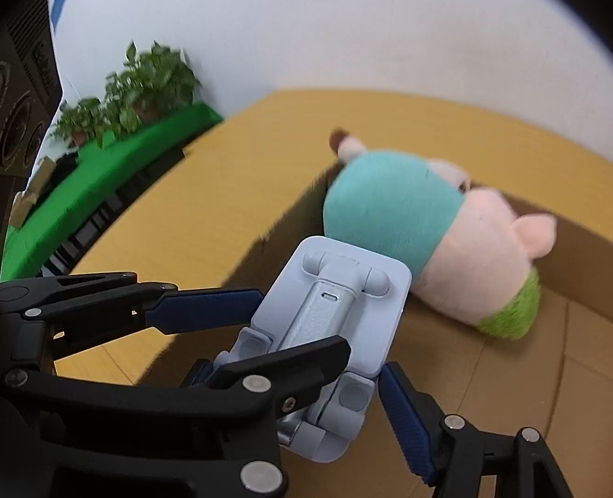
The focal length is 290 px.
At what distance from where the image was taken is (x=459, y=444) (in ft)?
0.17

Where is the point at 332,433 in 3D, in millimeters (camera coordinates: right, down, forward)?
(11, 73, 95)

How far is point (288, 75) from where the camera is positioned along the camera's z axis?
0.77 m

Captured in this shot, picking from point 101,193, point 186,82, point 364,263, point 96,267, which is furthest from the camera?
point 186,82

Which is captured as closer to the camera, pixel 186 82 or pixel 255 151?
pixel 255 151

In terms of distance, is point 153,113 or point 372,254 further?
point 153,113

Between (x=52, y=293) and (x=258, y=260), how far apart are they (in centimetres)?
14.3

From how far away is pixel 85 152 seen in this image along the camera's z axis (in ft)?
3.85

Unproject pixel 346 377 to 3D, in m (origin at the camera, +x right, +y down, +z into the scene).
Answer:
(0.017, 0.051, 0.106)

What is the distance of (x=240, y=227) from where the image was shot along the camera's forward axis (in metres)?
0.35

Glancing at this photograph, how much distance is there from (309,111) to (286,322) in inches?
23.91

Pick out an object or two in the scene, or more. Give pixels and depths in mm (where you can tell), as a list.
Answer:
- plush pig [433, 239]: 165 mm
- stand [340, 332]
- box [595, 382]

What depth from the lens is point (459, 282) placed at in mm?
159

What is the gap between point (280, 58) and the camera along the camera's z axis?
2.406 feet

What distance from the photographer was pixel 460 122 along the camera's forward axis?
485 mm

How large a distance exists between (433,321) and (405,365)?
4.5cm

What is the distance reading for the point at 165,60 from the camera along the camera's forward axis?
784 mm

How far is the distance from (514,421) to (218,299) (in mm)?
226
